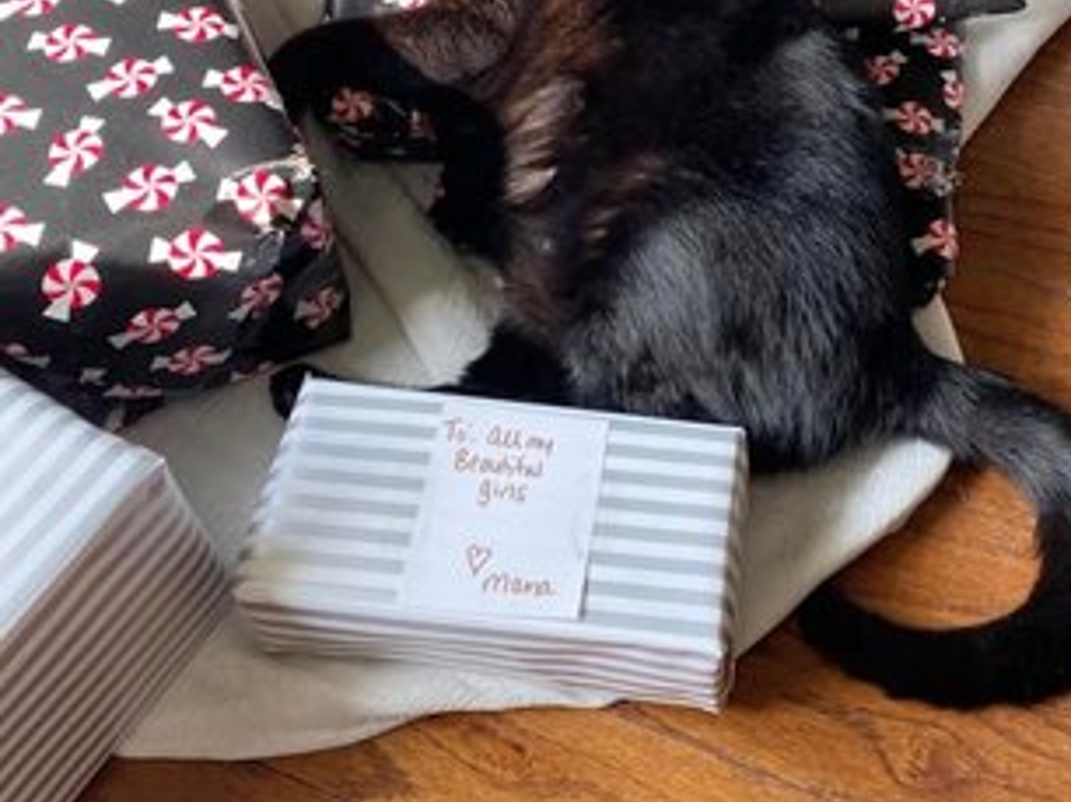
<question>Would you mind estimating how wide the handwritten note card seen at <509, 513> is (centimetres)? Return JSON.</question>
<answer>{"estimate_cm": 7.3}</answer>
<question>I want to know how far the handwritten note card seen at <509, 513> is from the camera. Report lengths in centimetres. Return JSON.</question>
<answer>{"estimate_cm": 79.7}</answer>
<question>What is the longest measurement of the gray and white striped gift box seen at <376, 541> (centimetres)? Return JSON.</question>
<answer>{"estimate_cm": 21.1}</answer>
